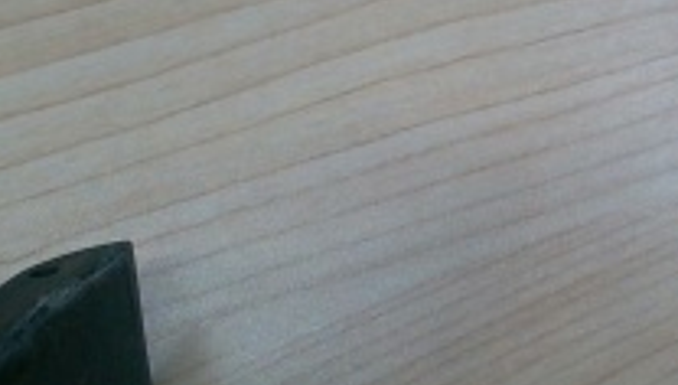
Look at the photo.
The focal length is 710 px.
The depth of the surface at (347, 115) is 0.118 m.
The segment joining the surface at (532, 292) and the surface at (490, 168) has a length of 0.022 m.
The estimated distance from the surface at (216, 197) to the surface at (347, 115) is 0.025 m.
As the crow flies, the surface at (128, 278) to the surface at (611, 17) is 0.092 m.
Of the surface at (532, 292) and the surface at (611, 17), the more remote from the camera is the surface at (611, 17).
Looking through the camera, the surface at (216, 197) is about 0.113 m away.
